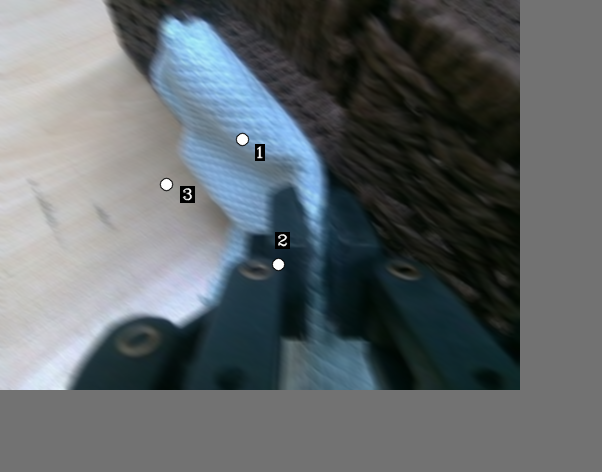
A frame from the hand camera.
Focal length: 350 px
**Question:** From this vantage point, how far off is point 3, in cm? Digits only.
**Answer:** 18.1

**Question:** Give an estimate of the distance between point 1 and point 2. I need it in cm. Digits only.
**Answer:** 4.6

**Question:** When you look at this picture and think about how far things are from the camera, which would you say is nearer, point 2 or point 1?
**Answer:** point 2

